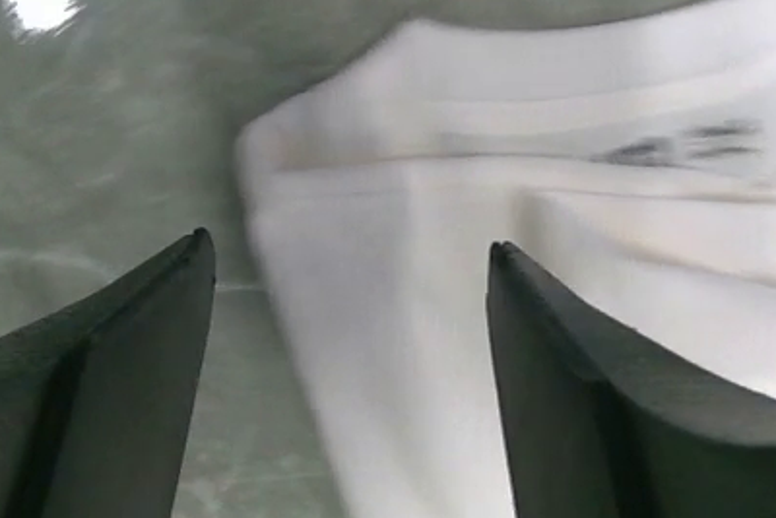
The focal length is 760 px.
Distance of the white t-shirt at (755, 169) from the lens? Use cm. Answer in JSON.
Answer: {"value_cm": 23.7}
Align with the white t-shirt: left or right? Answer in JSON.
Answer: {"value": "right"}
